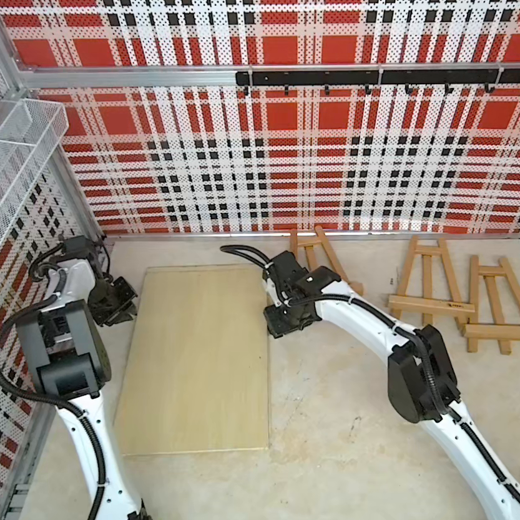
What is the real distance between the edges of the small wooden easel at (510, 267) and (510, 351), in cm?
22.2
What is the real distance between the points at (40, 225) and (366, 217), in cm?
80.9
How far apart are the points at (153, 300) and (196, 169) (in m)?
0.335
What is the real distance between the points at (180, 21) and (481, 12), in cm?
55.5
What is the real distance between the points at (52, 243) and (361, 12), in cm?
83.1
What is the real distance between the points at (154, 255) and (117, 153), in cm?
28.3
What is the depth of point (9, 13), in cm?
83.6
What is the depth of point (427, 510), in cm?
82.2
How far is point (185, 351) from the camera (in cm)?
99.2
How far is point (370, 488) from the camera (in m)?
0.833
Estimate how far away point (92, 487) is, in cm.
64.2
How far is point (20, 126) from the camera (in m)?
0.930
